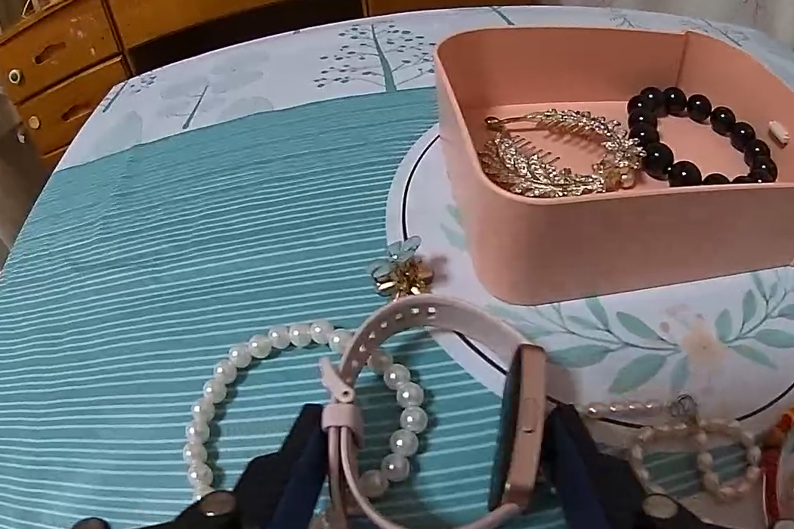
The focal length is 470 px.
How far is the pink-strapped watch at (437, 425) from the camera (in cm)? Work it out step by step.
Actual span ~ 5.1 cm
Edge pixels: (326, 432), (544, 419)
Span in pixels = sqrt((544 - 326)**2 + (432 - 419)**2) = 218 px
Distance from the camera = focal length * actual span / span in pixels = 470 * 5.1 / 218 = 11.0 cm
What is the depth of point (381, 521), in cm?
9.8
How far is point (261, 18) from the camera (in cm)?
72.2
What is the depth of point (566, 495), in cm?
9.3
